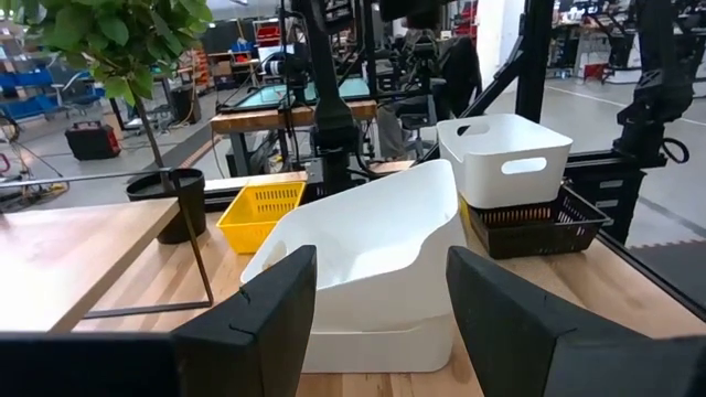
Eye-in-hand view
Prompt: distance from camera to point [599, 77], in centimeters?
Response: 445.2 centimeters

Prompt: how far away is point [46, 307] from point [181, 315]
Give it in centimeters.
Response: 21.6 centimeters

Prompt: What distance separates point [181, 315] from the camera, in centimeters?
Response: 43.5 centimeters

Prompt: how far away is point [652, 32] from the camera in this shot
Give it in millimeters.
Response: 607 millimeters

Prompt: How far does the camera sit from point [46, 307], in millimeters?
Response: 231 millimeters

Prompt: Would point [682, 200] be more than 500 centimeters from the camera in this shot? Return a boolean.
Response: false

